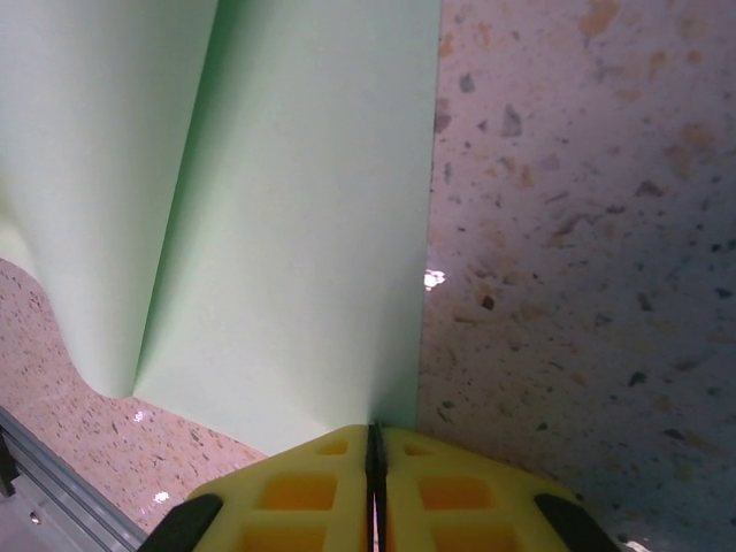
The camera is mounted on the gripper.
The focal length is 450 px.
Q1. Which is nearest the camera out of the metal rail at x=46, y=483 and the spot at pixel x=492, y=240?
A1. The spot at pixel x=492, y=240.

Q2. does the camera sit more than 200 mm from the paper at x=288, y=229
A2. No.

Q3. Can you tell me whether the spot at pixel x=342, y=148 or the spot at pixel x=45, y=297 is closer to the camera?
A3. The spot at pixel x=342, y=148.

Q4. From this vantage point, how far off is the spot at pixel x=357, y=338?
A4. 85 mm.

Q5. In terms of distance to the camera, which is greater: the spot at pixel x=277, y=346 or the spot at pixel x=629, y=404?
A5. The spot at pixel x=277, y=346.

